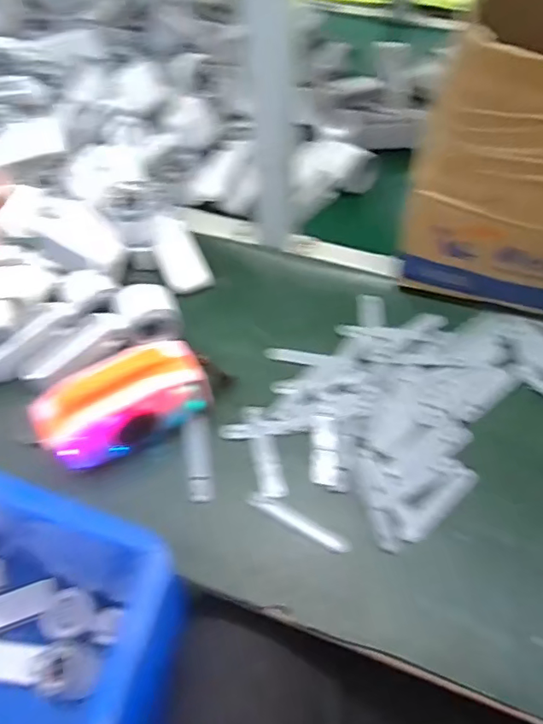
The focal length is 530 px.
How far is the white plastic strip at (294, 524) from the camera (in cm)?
49.6
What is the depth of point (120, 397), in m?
0.469
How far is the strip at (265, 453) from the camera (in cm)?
53.0
